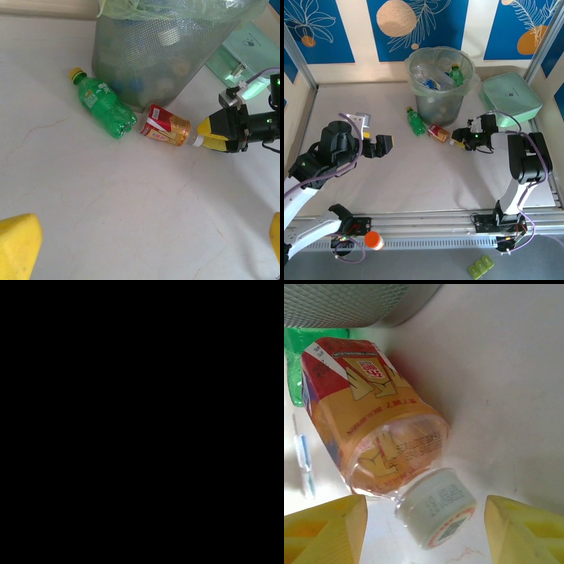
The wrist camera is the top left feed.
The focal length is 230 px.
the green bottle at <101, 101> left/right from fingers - left by 0.095 m
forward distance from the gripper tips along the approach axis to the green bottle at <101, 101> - 0.333 m
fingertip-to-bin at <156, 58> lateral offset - right by 0.004 m
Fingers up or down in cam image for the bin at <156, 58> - up
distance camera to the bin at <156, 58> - 0.369 m
